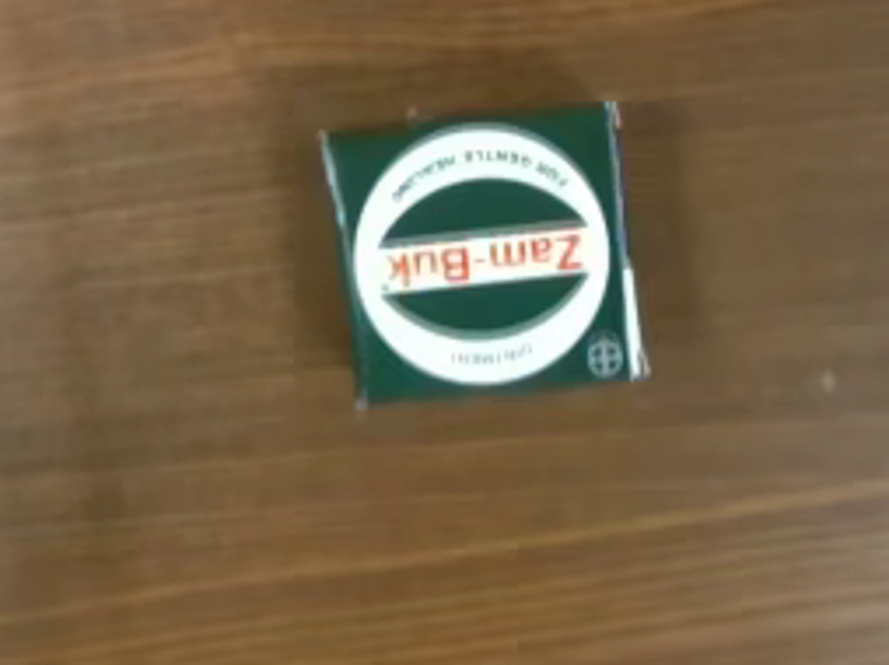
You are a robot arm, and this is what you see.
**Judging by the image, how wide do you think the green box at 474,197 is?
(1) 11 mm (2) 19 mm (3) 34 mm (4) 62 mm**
(4) 62 mm

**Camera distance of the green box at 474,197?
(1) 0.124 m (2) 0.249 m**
(2) 0.249 m

